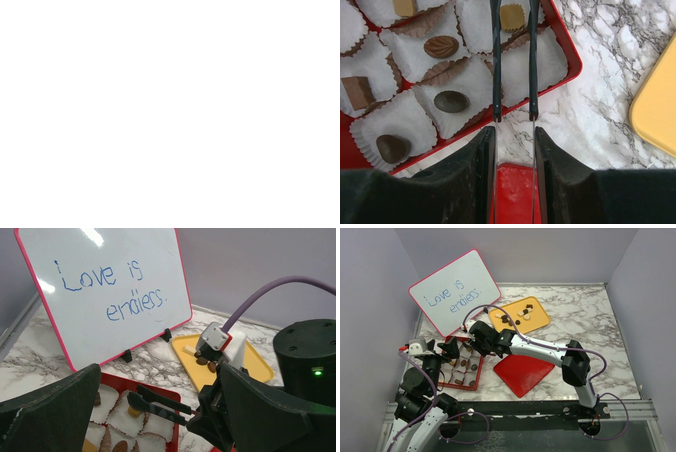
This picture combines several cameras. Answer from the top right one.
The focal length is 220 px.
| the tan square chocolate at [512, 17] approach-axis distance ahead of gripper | 133 mm. |
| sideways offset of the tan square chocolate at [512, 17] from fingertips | 6 mm left. |
